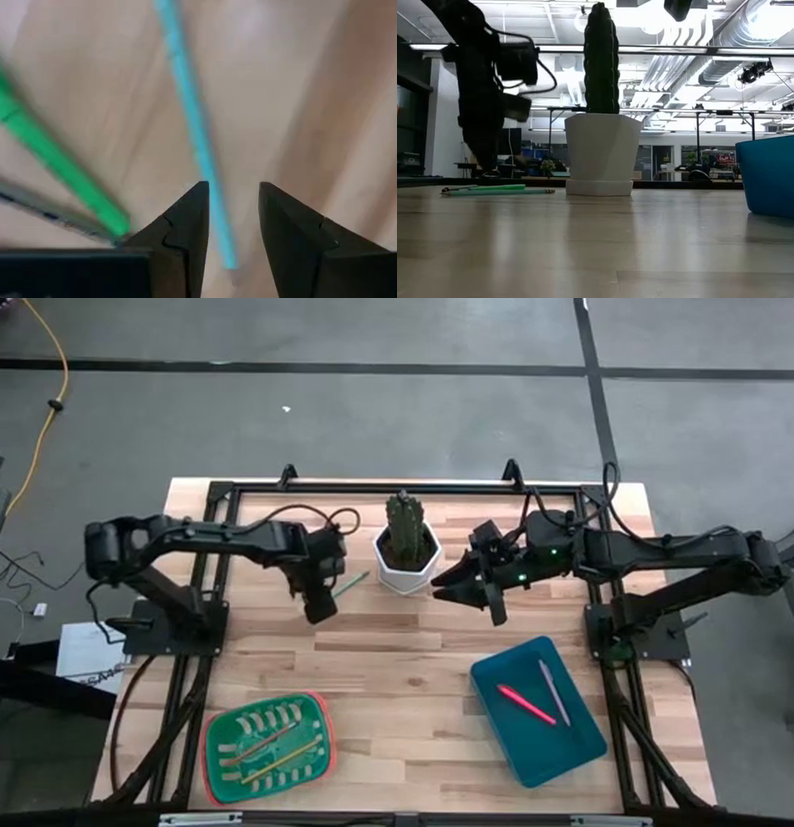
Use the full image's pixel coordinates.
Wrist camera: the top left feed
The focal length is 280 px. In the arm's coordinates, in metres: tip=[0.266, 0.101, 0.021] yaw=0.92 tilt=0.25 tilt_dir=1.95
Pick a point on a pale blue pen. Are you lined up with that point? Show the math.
Pale blue pen: pixel (193, 128)
Spot straight below the gripper: (223, 174)
Offset right in the picture: about -0.015 m
Offset up in the picture: about 0.025 m
Picture right, in the arm's axes = (cos(yaw), sin(yaw)) = (cos(0.92), sin(0.92)) = (0.606, 0.796)
Picture up, in the arm's axes = (-sin(yaw), cos(yaw)) = (-0.796, 0.606)
Move = offset right * picture right + offset up * picture up = -0.015 * (0.606, 0.796) + 0.025 * (-0.796, 0.606) = (-0.029, 0.003) m
New position = tip + move = (0.266, 0.101) + (-0.029, 0.003) = (0.237, 0.104) m
Length of the move = sqrt((-0.029)^2 + 0.003^2) = 0.029 m
Lined up (within 0.02 m)? 0.029 >= 0.02, so no
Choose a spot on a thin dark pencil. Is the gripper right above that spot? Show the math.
Thin dark pencil: pixel (14, 196)
Spot straight below the gripper: (223, 174)
Offset right in the picture: about -0.104 m
Offset up in the picture: about -0.007 m
Picture right, in the arm's axes = (cos(yaw), sin(yaw)) = (cos(0.92), sin(0.92)) = (0.606, 0.796)
Picture up, in the arm's axes = (-sin(yaw), cos(yaw)) = (-0.796, 0.606)
Move = offset right * picture right + offset up * picture up = -0.104 * (0.606, 0.796) + (-0.007) * (-0.796, 0.606) = (-0.057, -0.087) m
New position = tip + move = (0.266, 0.101) + (-0.057, -0.087) = (0.209, 0.014) m
Length of the move = sqrt((-0.057)^2 + (-0.087)^2) = 0.104 m
Lined up (within 0.02 m)? 0.104 >= 0.02, so no
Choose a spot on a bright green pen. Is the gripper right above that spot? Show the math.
Bright green pen: pixel (21, 120)
Spot straight below the gripper: (223, 174)
Offset right in the picture: about -0.092 m
Offset up in the picture: about 0.030 m
Picture right, in the arm's axes = (cos(yaw), sin(yaw)) = (cos(0.92), sin(0.92)) = (0.606, 0.796)
Picture up, in the arm's axes = (-sin(yaw), cos(yaw)) = (-0.796, 0.606)
Move = offset right * picture right + offset up * picture up = -0.092 * (0.606, 0.796) + 0.030 * (-0.796, 0.606) = (-0.080, -0.055) m
New position = tip + move = (0.266, 0.101) + (-0.080, -0.055) = (0.186, 0.046) m
Length of the move = sqrt((-0.080)^2 + (-0.055)^2) = 0.097 m
Lined up (within 0.02 m)? 0.097 >= 0.02, so no
